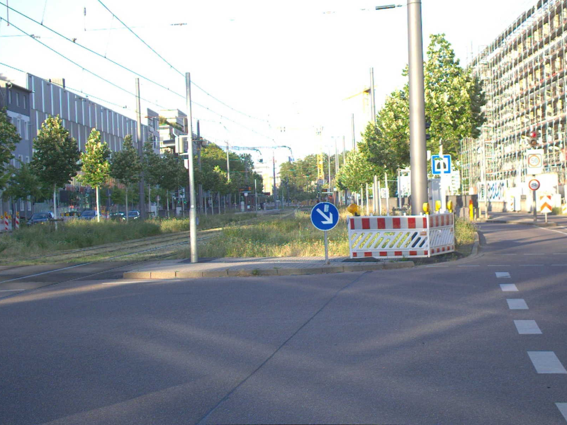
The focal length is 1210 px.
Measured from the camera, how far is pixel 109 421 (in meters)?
8.48

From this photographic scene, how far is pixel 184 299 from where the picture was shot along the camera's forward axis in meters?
18.9

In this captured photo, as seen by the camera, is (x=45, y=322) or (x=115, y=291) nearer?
(x=45, y=322)

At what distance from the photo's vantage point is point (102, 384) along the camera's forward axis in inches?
397

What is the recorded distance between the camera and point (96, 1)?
97.3 ft

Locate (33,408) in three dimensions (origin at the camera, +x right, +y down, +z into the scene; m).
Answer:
(-1.83, 1.43, 8.92)

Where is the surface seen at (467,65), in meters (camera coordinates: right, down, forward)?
(4.98, -3.96, 32.78)

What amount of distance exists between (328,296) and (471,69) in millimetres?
15358

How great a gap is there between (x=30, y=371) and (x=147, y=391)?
1.86 m

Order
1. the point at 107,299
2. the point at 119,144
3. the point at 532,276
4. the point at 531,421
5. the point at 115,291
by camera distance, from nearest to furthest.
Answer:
the point at 531,421, the point at 107,299, the point at 115,291, the point at 532,276, the point at 119,144

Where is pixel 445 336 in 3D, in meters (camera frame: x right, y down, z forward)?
(1.76, 1.35, 13.20)

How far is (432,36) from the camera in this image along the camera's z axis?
92.0 ft

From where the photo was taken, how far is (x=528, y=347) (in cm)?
1215

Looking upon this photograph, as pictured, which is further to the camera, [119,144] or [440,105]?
[119,144]

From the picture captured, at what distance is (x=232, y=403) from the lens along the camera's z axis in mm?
9091

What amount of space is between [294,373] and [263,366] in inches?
20.0

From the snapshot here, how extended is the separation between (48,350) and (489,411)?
5577 mm

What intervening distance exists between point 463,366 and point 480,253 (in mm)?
19868

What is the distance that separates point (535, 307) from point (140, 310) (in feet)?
17.9

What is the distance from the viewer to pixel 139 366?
1118cm

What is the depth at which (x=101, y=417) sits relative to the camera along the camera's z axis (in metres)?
8.57

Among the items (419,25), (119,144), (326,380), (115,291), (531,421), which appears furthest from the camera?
(119,144)

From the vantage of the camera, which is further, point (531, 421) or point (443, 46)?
point (443, 46)
